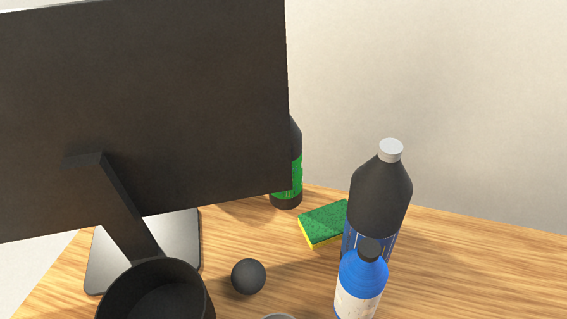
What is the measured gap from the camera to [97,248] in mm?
714

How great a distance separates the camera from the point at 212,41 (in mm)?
430

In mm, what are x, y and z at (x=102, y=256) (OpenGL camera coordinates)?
(-358, -193, -700)

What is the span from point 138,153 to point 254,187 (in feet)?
0.682

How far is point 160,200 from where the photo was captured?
2.038ft

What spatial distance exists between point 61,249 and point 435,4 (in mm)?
1838

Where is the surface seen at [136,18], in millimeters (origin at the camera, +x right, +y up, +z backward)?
(-164, 157, -393)

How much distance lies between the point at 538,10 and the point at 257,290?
2.500 feet

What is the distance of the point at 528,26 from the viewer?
2.376 feet

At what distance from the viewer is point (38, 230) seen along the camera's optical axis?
0.615 metres

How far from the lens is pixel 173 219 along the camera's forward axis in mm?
753

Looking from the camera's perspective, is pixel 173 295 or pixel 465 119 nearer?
pixel 173 295

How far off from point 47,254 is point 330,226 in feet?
5.202

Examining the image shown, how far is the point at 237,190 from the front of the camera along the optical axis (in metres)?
0.643

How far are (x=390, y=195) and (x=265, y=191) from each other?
257 mm

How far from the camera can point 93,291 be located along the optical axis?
25.69 inches

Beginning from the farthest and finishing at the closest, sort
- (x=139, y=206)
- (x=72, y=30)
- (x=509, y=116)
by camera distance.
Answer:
(x=509, y=116) > (x=139, y=206) > (x=72, y=30)

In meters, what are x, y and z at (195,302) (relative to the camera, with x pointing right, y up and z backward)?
(-0.158, -0.258, -0.635)

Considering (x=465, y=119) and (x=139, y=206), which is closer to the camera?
(x=139, y=206)

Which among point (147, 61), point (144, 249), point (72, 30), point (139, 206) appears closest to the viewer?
point (72, 30)

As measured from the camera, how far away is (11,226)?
1.946 ft

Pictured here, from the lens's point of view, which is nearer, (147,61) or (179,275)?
(147,61)

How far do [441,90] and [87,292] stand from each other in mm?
894
